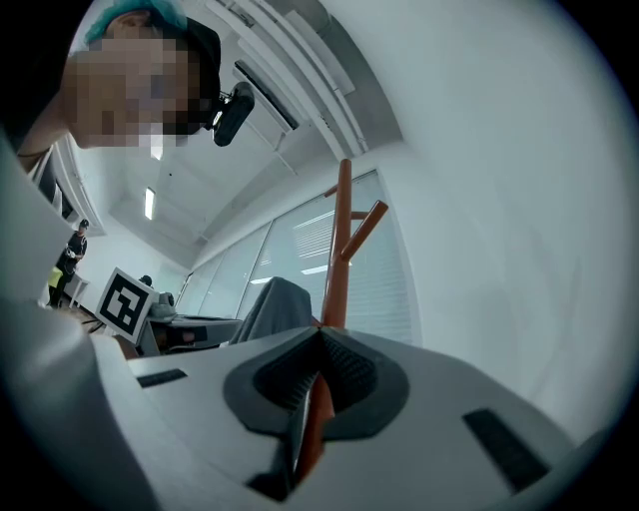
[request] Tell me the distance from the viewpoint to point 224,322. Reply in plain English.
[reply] Around 16.5 cm.
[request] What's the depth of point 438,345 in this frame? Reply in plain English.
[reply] Depth: 30.7 cm.
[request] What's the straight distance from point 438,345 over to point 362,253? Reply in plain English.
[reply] The distance is about 44.7 cm.
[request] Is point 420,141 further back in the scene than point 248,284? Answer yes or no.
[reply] No
